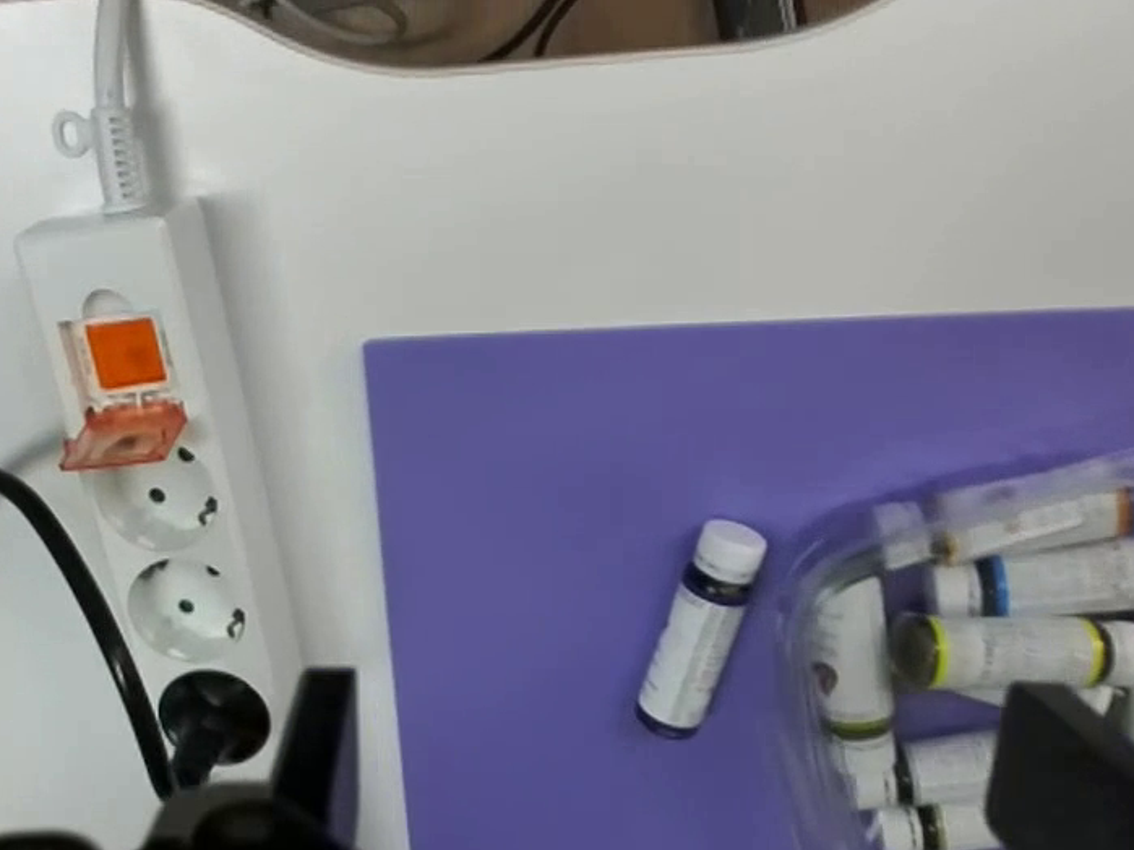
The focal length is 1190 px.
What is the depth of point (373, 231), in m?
0.388
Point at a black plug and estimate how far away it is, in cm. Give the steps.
Position in the image: (214, 714)
Edge pixels: (201, 671), (225, 764)
Span in pixels = sqrt((225 - 201)**2 + (764 - 671)**2) = 96 px
Physical span ~ 3.5 cm
Depth = focal length * physical span / span in pixels = 1190 * 3.5 / 96 = 43.4 cm
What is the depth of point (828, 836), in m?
0.463
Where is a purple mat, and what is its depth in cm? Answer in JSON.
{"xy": [536, 479], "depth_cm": 42.2}
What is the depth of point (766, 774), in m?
0.463
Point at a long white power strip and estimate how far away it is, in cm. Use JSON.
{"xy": [231, 417], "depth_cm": 39.9}
